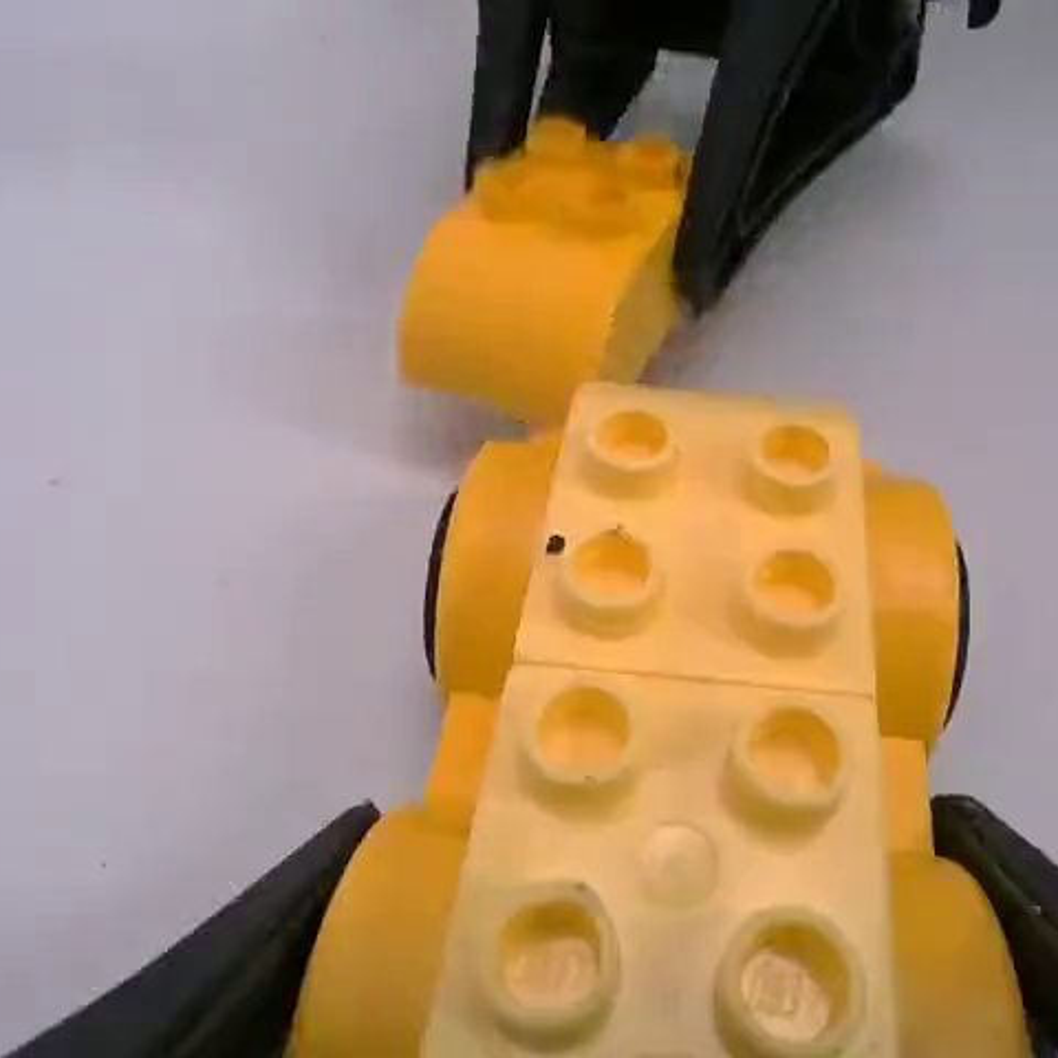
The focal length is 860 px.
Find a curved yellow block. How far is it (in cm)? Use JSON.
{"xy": [538, 285], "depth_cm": 11.9}
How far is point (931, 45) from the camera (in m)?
0.248
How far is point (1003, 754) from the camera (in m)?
0.115
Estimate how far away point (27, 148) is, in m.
0.184
